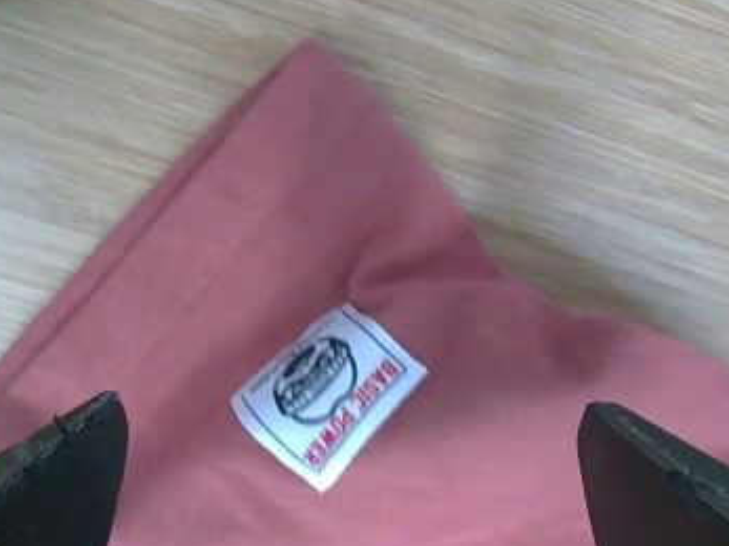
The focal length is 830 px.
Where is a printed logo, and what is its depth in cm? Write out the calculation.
Pixel: (326, 391)
Edge pixels: (270, 453), (389, 334)
Size in the image = sqrt((389 - 270)^2 + (453 - 334)^2) = 168 px
Actual size: about 4.7 cm
Distance from the camera = focal length * actual size / size in the image = 830 * 4.7 / 168 = 23.2 cm
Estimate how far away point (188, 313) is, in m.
0.217
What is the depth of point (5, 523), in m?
0.096
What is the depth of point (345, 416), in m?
0.228
